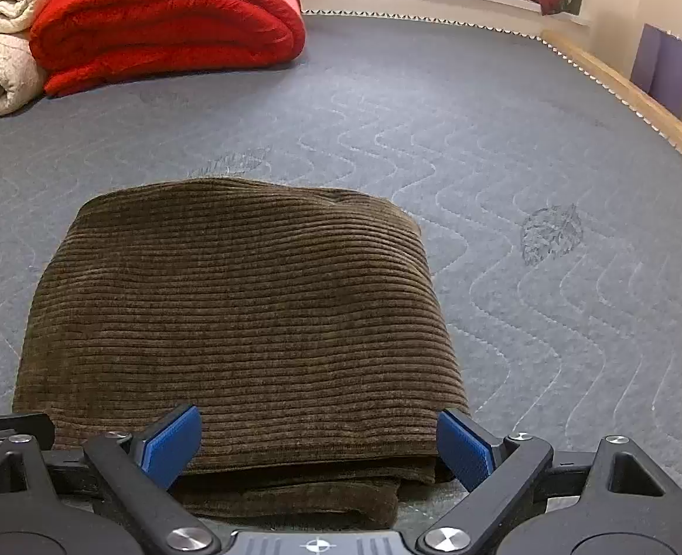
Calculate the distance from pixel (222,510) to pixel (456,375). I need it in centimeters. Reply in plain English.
~17.3 cm
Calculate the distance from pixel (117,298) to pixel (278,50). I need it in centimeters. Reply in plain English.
~71.5 cm
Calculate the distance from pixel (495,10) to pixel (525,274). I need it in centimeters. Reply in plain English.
~127.7 cm
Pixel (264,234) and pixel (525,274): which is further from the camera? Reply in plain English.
The farther one is pixel (525,274).
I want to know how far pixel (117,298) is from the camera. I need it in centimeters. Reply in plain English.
About 29.2 cm from the camera.
